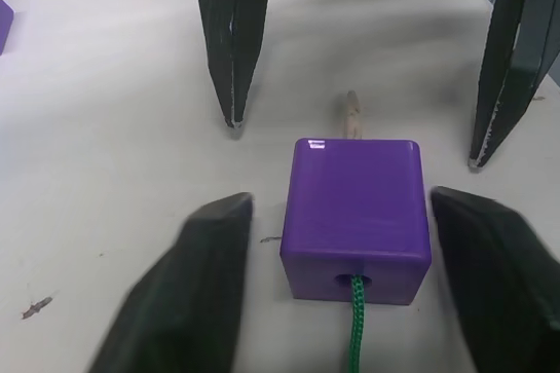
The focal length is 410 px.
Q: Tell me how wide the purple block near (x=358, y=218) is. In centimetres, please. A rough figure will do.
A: 3 cm.
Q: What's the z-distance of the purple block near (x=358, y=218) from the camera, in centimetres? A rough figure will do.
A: 8 cm.
